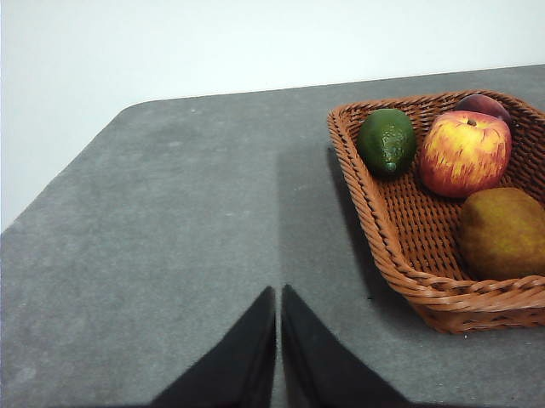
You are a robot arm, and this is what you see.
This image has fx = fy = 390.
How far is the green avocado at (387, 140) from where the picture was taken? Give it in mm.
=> Approx. 356 mm.
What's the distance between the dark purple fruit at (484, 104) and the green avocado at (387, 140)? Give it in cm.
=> Approx. 10.0 cm.
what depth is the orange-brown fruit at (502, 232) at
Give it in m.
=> Approx. 0.240 m.
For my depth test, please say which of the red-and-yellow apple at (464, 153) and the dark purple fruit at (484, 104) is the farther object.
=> The dark purple fruit.
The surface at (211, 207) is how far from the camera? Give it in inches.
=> Approx. 15.2 in.
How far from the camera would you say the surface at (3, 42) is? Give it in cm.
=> Approx. 64.2 cm.
